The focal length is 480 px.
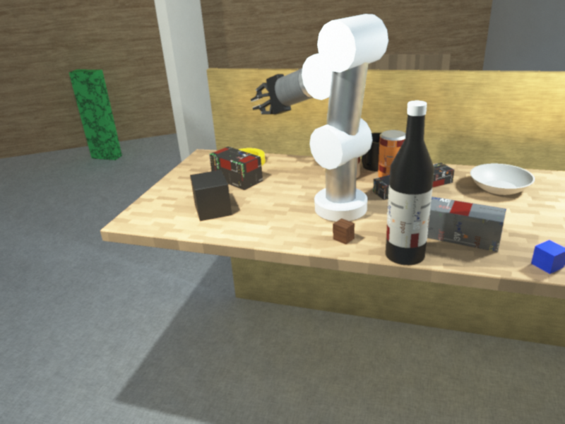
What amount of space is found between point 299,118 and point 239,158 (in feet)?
1.264

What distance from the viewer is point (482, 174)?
119.5 cm

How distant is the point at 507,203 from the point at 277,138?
2.505ft

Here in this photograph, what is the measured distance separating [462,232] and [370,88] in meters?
0.642

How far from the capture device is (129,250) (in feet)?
7.770

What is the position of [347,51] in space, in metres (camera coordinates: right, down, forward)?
(0.118, -0.292, 0.869)

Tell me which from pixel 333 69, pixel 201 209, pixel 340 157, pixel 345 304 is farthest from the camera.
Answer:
pixel 345 304

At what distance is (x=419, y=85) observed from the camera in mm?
1384

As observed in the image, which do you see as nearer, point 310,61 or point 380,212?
point 310,61

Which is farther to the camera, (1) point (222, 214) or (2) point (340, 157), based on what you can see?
(1) point (222, 214)

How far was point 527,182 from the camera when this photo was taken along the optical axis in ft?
3.728

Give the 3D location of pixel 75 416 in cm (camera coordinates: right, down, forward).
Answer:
(-65.9, 65.0, 151.9)

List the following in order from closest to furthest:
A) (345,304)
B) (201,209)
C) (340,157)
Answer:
(340,157), (201,209), (345,304)

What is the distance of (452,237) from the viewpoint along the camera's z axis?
0.957 meters

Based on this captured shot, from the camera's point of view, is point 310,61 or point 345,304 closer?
point 310,61

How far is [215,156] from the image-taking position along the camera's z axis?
1260 millimetres

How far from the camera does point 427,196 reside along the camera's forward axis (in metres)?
0.844

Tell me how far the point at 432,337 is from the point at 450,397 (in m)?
0.266

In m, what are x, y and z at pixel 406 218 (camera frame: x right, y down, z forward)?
(0.223, 0.012, 0.859)

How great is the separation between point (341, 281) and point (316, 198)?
0.782 metres

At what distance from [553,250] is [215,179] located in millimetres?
701

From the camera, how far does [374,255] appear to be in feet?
3.088

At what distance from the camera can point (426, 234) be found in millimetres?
890
